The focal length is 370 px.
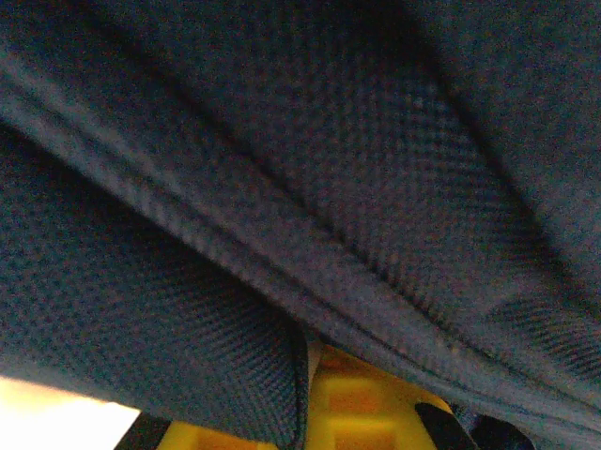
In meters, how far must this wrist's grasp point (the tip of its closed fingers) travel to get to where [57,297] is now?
0.06

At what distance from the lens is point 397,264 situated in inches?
2.29

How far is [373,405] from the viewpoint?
6.4 cm

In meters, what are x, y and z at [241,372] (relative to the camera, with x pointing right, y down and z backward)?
(-0.008, 0.022, -0.055)

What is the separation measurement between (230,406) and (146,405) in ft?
0.04

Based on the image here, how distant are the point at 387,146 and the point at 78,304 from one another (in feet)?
0.14

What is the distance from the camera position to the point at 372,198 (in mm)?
52

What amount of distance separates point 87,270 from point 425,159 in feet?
0.15

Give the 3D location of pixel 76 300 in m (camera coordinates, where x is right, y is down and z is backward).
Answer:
(-0.026, 0.009, -0.044)

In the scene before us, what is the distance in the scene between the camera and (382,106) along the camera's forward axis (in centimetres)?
4.7

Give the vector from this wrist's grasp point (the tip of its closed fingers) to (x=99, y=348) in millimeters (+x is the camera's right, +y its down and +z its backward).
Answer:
(-25, -19, 48)

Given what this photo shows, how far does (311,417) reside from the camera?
60 mm

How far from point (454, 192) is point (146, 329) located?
0.151 feet

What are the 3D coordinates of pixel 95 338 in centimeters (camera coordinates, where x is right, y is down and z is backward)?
(-2.5, 1.4, -4.5)

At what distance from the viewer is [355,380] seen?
0.235ft

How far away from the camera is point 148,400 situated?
5.0 centimetres

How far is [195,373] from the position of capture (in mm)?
52

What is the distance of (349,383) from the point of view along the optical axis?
0.232 ft
